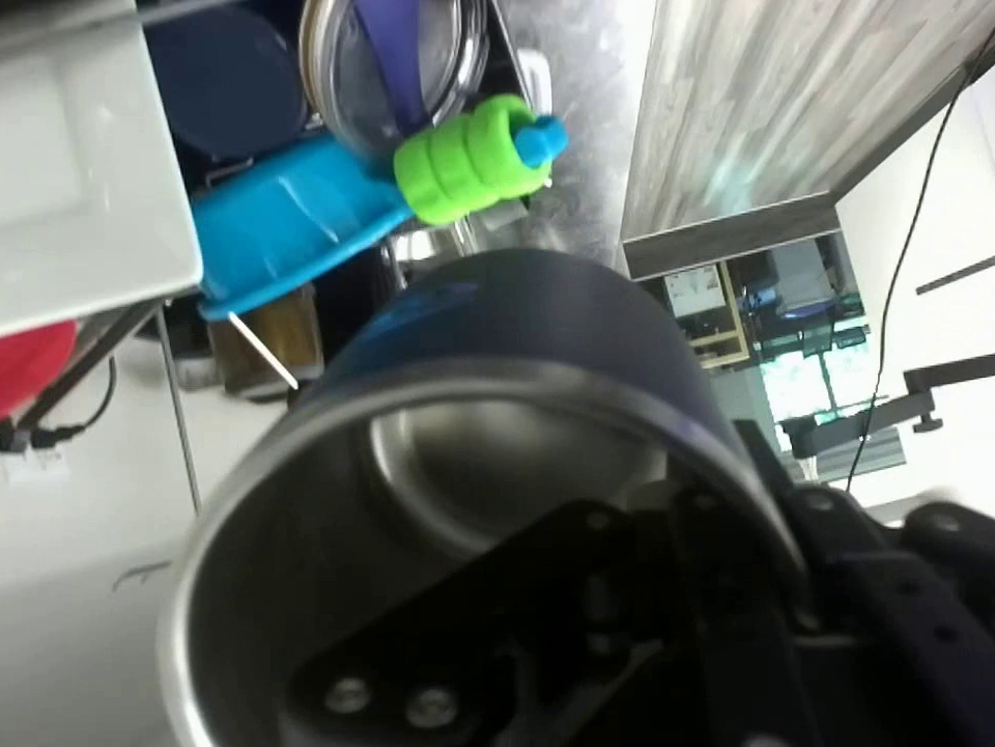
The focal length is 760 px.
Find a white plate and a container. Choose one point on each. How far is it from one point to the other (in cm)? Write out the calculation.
White plate: pixel (58, 224), depth ≈ 25.5 cm
Container: pixel (454, 470), depth ≈ 19.8 cm
Gap across the image ≈ 16.1 cm
Depth gap = 25.5 - 19.8 = 5.7 cm
Total distance = sqrt(gap across the image^2 + depth gap^2) = sqrt(16.1^2 + 5.7^2) = 17.1 cm
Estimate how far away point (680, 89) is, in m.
3.028
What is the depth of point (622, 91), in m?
0.796
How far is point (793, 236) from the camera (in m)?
5.237
